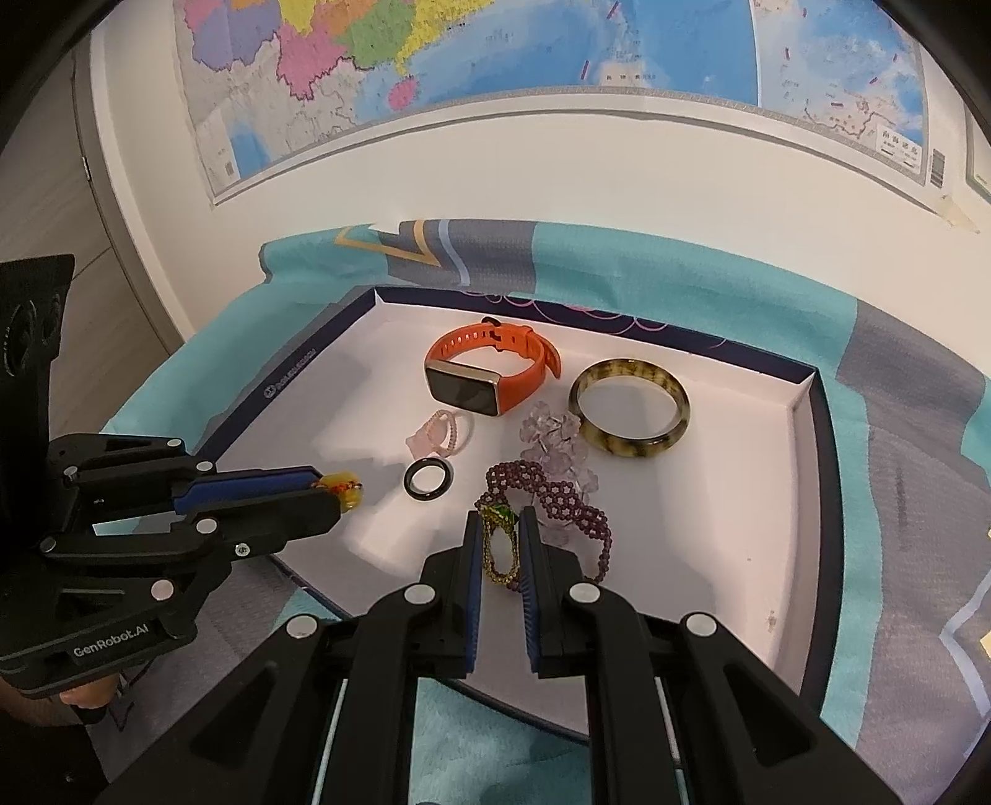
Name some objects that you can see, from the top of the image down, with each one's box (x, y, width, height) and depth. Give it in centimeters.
white shallow box: [217, 289, 618, 446]; 13.6 cm
orange smartwatch: [424, 317, 137, 100]; 18.2 cm
tortoiseshell bangle: [569, 359, 121, 99]; 16.2 cm
pink beaded ring: [406, 409, 52, 51]; 18.6 cm
purple beaded bracelet: [476, 459, 136, 124]; 13.7 cm

